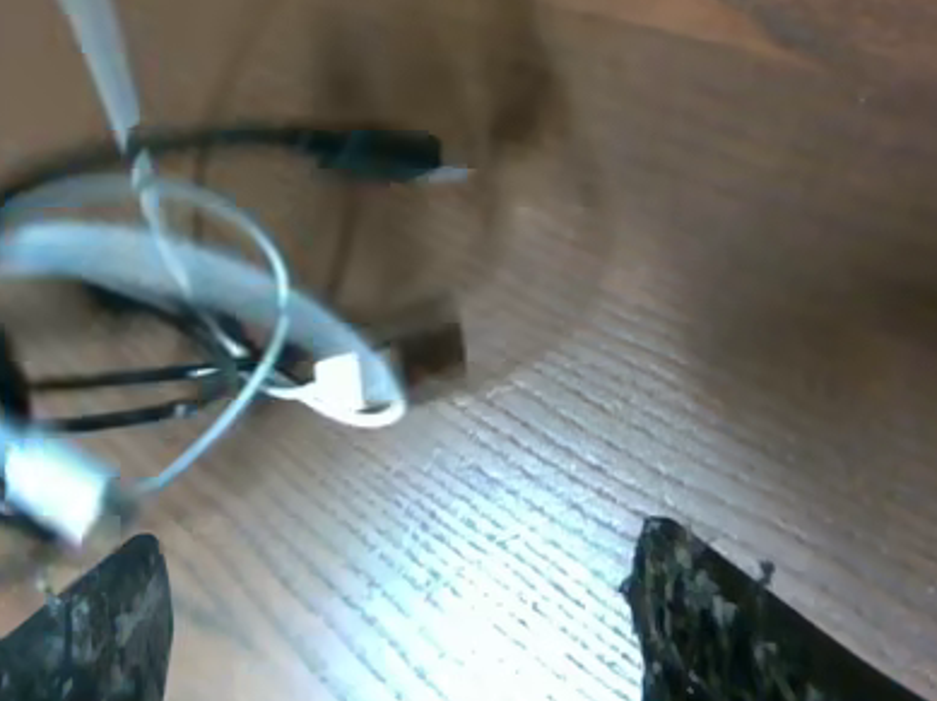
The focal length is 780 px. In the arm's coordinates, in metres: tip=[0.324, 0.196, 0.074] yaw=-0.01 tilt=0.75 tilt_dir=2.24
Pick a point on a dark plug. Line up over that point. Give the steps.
Dark plug: pixel (391, 152)
Going straight down, the gripper lands at: (578, 539)
Error right in the picture ≈ -0.044 m
Error up in the picture ≈ 0.091 m
Picture right, in the arm's axes = (cos(yaw), sin(yaw)) = (cos(-0.01), sin(-0.01)) = (1.000, -0.010)
Picture up, in the arm's axes = (-sin(yaw), cos(yaw)) = (0.010, 1.000)
Move = error right × picture right + error up × picture up = -0.044 × (1.000, -0.010) + 0.091 × (0.010, 1.000) = (-0.043, 0.091) m
Goal = tip + move = (0.324, 0.196) + (-0.043, 0.091) = (0.281, 0.287) m
Length of the move = √((-0.043)² + 0.091²) = 0.101 m
Lined up before the move (within 0.02 m)? 0.101 ≥ 0.02, so no
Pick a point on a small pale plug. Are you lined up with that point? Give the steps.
Small pale plug: pixel (352, 391)
Going straight down, the gripper lands at: (578, 539)
Error right in the picture ≈ -0.056 m
Error up in the picture ≈ 0.031 m
Picture right, in the arm's axes = (cos(yaw), sin(yaw)) = (cos(-0.01), sin(-0.01)) = (1.000, -0.010)
Picture up, in the arm's axes = (-sin(yaw), cos(yaw)) = (0.010, 1.000)
Move = error right × picture right + error up × picture up = -0.056 × (1.000, -0.010) + 0.031 × (0.010, 1.000) = (-0.056, 0.032) m
Goal = tip + move = (0.324, 0.196) + (-0.056, 0.032) = (0.268, 0.228) m
Length of the move = √((-0.056)² + 0.032²) = 0.064 m
Lined up (within 0.02 m)? 0.064 ≥ 0.02, so no
